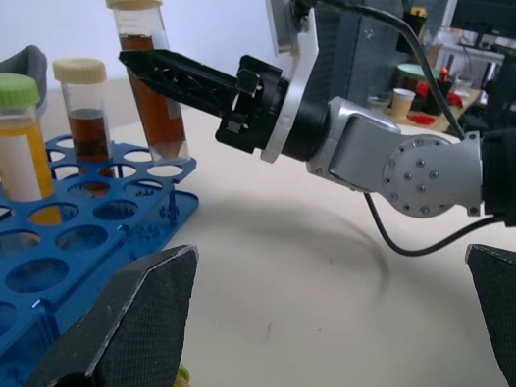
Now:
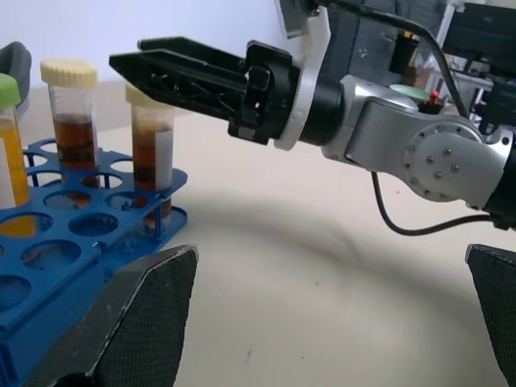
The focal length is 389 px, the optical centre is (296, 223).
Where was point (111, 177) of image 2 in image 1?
[124, 167]
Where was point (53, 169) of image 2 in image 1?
[71, 162]
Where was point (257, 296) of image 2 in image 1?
[267, 272]
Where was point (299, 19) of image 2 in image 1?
moved
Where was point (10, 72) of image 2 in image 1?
[28, 74]
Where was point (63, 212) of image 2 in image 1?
[86, 200]
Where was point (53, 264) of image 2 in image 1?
[79, 247]
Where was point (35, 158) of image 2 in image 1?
[53, 154]
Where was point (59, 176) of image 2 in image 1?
[77, 170]
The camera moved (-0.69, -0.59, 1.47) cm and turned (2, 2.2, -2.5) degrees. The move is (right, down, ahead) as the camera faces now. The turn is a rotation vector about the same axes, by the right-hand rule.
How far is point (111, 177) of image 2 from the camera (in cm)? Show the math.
In image 1: (124, 167)
Lens distortion: small
Corrected for the turn = (124, 167) rotated by (-2, -2.2, 2.5) degrees = (109, 172)
Parallax in y = 172 − 177 = -5 px, too small to triangulate
Depth by eye ≈ 30.2 cm
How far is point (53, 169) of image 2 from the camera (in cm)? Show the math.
In image 1: (71, 162)
Lens distortion: small
Corrected for the turn = (71, 162) rotated by (-2, -2.2, 2.5) degrees = (55, 164)
Parallax in y = 164 − 169 = -5 px, too small to triangulate
Depth by eye ≈ 28.5 cm
